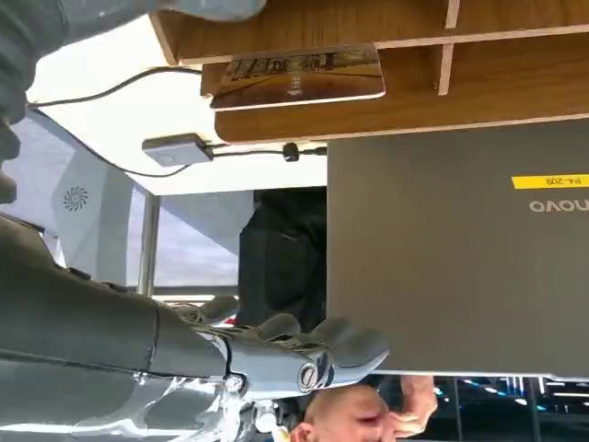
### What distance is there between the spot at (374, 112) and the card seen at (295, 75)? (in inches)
1.7

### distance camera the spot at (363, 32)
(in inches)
5.5

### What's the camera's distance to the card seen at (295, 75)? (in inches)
5.2

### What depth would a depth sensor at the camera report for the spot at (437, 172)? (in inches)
12.6

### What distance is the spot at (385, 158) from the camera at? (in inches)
13.2

